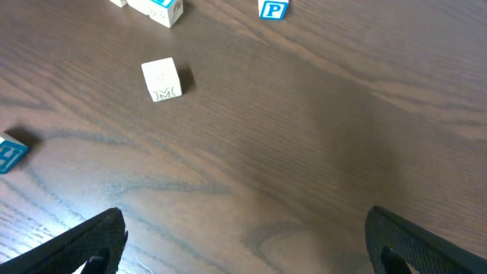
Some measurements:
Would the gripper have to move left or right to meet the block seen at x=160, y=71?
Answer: left
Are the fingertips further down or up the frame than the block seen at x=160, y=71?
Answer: down
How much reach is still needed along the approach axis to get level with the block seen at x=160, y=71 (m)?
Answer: 0.171 m
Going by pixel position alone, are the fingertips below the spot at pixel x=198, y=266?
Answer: no
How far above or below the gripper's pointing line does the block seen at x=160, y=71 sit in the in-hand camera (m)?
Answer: up 0.029 m
